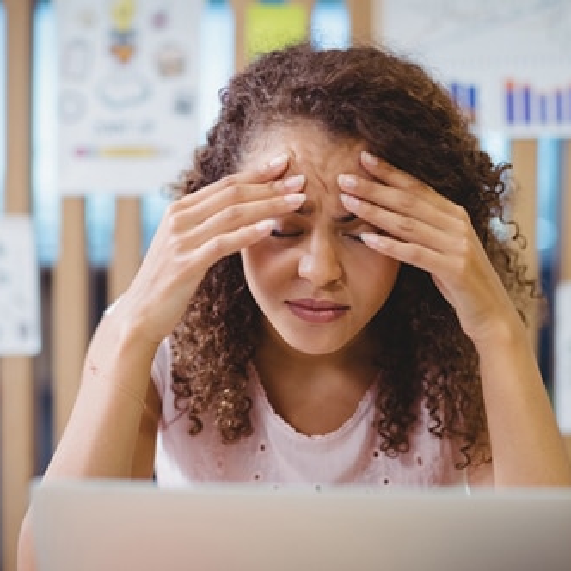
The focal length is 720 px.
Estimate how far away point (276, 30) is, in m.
1.469
